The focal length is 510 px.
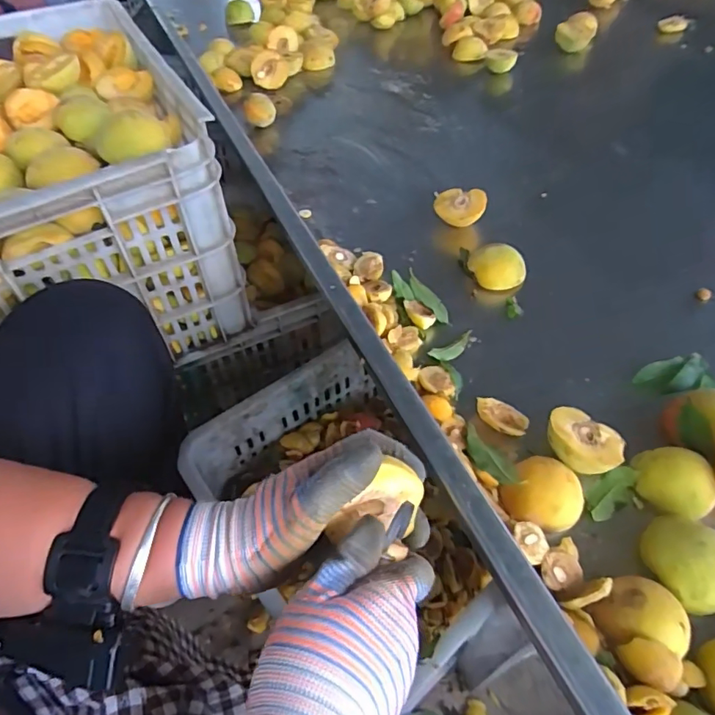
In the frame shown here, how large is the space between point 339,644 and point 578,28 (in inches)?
44.94

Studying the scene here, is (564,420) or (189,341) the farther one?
(189,341)

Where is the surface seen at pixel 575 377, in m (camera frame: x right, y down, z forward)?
(0.209, 0.019, 0.483)

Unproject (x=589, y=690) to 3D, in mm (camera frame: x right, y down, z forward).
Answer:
(124, 177, 269)

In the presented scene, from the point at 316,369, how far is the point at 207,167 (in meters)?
0.28

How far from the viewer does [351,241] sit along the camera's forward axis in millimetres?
630

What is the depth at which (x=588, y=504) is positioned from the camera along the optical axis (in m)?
0.39

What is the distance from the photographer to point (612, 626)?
1.044 feet

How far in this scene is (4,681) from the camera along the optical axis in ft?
0.93

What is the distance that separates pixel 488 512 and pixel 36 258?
44.9 centimetres

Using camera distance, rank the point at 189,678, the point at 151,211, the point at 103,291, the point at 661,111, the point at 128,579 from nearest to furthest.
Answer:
the point at 128,579 < the point at 189,678 < the point at 103,291 < the point at 151,211 < the point at 661,111

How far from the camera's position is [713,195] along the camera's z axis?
0.66 m

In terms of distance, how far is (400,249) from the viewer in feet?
2.01

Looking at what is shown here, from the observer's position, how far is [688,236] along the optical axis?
0.61 meters

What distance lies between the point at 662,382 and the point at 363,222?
386 mm

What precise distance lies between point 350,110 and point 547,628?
2.738 ft

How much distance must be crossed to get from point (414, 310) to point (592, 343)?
181mm

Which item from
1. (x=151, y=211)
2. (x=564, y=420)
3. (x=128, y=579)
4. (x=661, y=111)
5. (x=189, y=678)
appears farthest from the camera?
(x=661, y=111)

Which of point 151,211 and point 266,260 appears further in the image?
point 266,260

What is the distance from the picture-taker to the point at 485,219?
63.7 centimetres

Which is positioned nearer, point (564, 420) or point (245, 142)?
point (564, 420)

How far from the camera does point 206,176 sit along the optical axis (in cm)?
51.2

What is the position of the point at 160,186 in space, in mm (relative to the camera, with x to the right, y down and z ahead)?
(-191, -165, 488)
